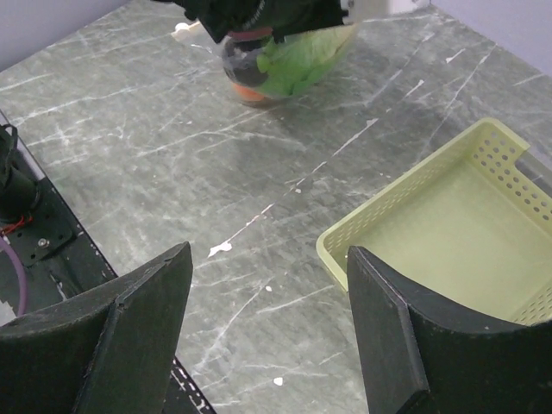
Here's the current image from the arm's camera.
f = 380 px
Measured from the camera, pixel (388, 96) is 23 inches away.
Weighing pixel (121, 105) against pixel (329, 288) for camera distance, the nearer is pixel (329, 288).
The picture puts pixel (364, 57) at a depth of 25 inches.
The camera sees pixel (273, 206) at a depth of 20 inches.
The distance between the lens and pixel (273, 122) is 23 inches.
